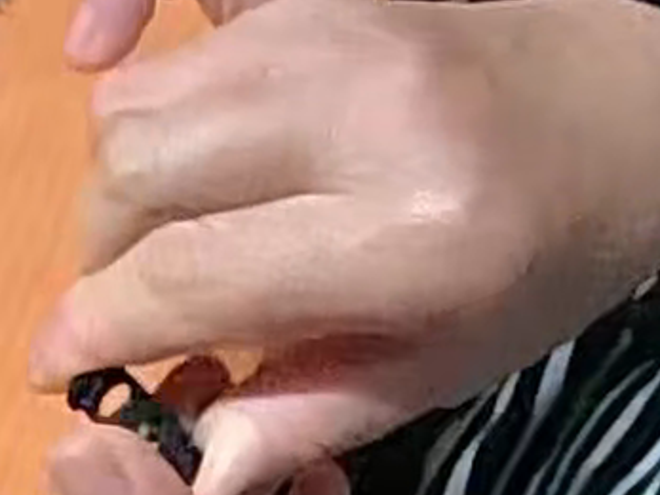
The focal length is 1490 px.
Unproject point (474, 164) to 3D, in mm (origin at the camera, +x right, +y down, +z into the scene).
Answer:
(24, -14, 256)

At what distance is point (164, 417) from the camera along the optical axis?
0.281 meters

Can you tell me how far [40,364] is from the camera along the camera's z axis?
0.276m

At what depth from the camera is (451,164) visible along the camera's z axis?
25.5 cm

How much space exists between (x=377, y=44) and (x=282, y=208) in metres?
0.036

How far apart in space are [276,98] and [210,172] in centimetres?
1.8

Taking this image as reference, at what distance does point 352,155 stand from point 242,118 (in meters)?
0.020

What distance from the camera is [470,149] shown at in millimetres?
257

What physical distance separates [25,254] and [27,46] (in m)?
0.061

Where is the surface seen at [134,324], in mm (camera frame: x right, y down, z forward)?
(-34, 13, 259)

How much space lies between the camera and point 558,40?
29.1 cm

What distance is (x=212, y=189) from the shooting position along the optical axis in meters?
0.257

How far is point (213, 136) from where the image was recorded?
0.845 ft

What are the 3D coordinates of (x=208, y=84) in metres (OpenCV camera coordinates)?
(-0.022, -0.029, 0.264)

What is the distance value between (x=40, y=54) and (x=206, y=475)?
0.528ft

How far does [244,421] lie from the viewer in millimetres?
274

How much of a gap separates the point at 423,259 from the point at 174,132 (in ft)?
0.159

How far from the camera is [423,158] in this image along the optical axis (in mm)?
254
